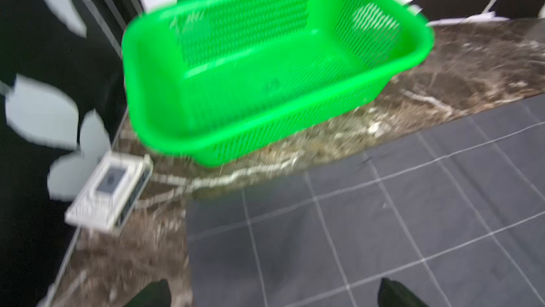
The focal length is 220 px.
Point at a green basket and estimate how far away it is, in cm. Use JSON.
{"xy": [262, 56], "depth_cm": 41.1}
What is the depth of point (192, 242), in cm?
25.8
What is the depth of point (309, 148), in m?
0.313
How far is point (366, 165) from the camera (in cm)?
29.5
